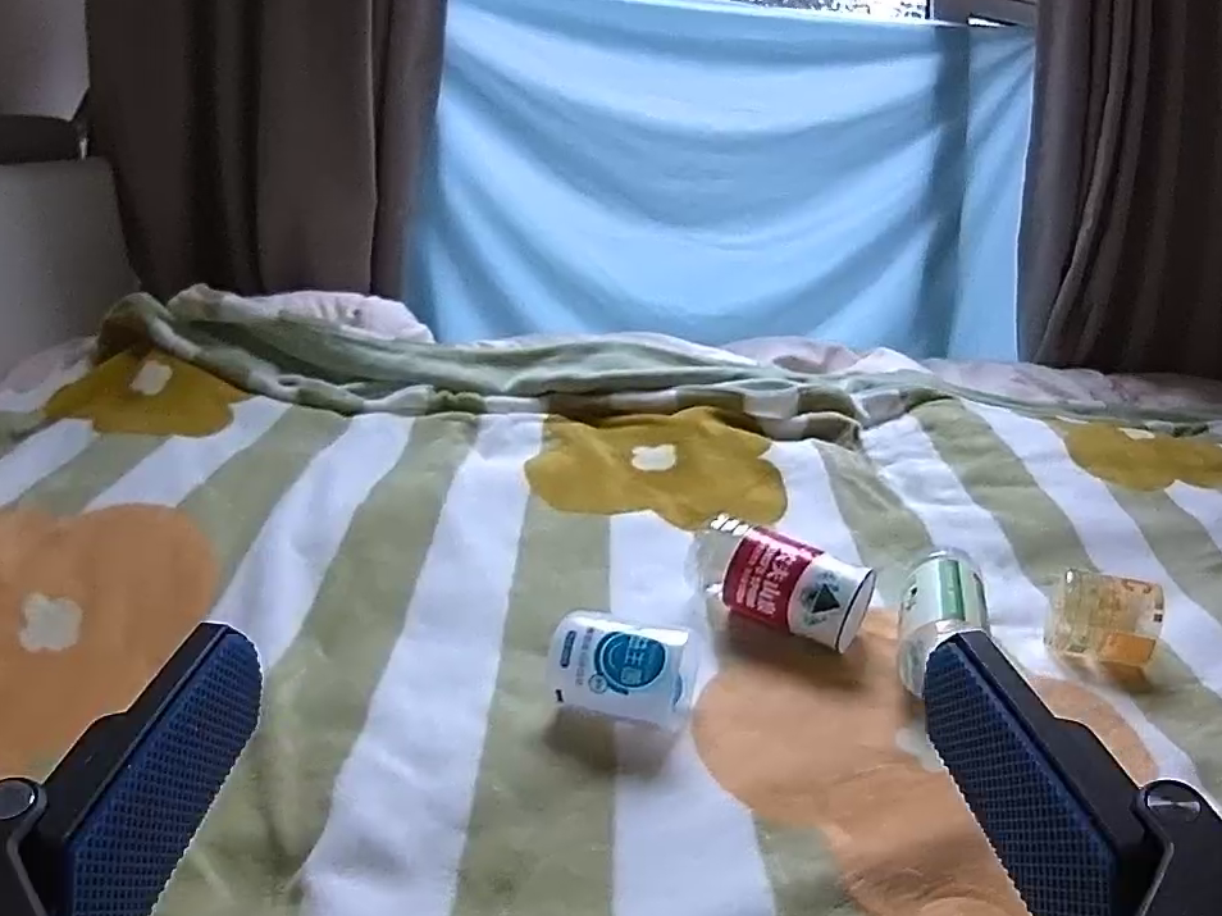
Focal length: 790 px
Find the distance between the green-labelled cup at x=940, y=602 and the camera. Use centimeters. 43.8cm
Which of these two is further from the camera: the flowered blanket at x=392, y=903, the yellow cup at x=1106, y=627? the yellow cup
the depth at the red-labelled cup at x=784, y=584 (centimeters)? 48.9cm
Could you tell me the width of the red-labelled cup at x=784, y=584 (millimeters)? 62mm
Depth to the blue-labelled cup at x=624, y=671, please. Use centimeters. 40.2cm
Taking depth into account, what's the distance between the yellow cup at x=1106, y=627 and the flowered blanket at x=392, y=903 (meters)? 0.460m
